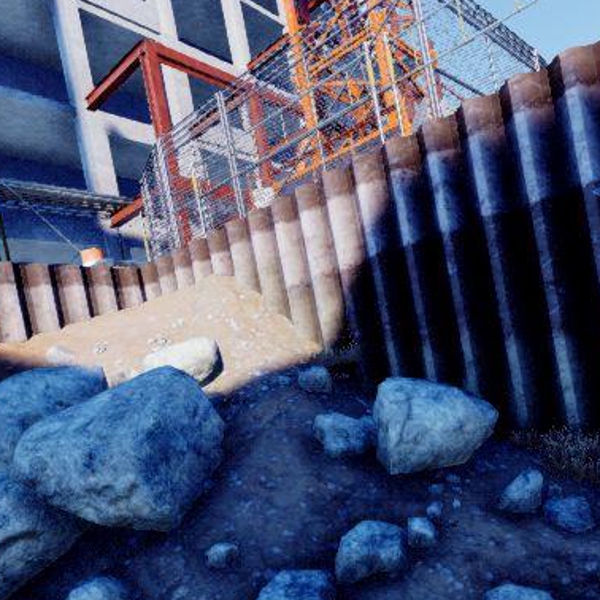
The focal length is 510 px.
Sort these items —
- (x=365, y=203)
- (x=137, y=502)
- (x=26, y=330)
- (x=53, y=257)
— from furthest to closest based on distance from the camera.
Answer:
(x=53, y=257) > (x=26, y=330) > (x=365, y=203) > (x=137, y=502)

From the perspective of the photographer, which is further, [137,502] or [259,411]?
[259,411]

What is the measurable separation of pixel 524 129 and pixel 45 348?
714 centimetres

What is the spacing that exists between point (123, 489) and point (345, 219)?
432 centimetres

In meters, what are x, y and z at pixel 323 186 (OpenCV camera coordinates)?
(0.35, -1.43, 6.98)

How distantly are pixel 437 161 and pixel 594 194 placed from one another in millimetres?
1738

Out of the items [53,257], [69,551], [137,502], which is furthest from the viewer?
[53,257]

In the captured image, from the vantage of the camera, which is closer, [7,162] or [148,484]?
[148,484]

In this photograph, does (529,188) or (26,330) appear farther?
(26,330)

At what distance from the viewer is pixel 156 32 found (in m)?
22.7

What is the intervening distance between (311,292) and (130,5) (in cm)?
1934

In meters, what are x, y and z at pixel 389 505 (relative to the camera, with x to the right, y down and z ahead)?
(0.68, 1.56, 3.59)

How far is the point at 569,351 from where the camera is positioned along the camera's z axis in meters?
4.74

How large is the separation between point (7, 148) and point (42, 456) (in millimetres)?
20141

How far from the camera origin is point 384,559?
3025 mm

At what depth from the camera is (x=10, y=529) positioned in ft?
11.6

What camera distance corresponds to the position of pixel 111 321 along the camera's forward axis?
883 cm

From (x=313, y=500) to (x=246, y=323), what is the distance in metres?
3.70

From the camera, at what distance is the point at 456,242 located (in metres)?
5.62

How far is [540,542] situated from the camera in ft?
9.42

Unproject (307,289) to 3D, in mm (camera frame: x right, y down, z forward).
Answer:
(138, -99, 7306)

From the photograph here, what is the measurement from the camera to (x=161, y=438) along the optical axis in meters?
4.00

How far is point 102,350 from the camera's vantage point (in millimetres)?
7816
